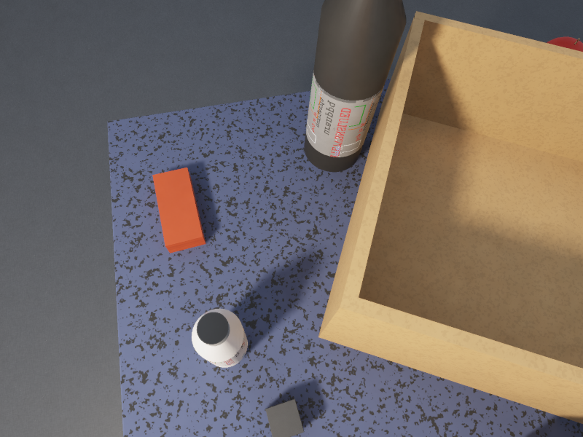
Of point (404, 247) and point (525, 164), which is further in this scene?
point (525, 164)

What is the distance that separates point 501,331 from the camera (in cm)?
49.4

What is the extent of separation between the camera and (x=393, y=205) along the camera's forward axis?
1.853 feet

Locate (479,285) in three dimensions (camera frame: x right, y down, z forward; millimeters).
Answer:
(253, 89, 519)

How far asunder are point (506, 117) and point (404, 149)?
15.5cm

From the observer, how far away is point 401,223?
553mm

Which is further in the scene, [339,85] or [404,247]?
[404,247]

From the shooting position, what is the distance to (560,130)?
0.575 m

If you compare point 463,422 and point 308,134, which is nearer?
point 463,422

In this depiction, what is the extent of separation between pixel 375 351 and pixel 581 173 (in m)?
0.448

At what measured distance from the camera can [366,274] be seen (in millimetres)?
518

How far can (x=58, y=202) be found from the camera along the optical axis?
1482 mm

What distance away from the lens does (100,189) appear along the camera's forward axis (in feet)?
4.969

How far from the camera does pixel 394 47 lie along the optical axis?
39.9 centimetres

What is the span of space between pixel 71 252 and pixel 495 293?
4.555 feet

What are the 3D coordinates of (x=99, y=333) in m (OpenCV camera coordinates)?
(-0.638, 0.384, 1.285)

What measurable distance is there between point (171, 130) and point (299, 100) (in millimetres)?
213
